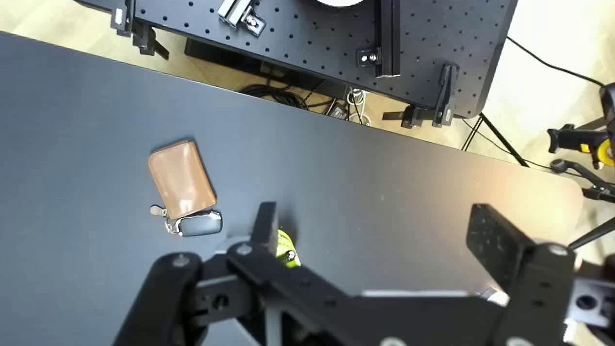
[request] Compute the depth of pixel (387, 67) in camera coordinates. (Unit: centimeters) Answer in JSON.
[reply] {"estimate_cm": 55.7}
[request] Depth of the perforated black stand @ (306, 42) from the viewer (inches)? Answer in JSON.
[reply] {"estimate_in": 22.1}
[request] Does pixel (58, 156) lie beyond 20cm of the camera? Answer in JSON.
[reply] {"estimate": true}
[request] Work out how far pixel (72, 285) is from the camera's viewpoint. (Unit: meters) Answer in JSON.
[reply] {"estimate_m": 0.592}
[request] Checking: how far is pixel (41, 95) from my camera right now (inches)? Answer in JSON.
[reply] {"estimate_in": 21.1}
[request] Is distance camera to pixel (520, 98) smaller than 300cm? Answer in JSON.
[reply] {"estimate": true}
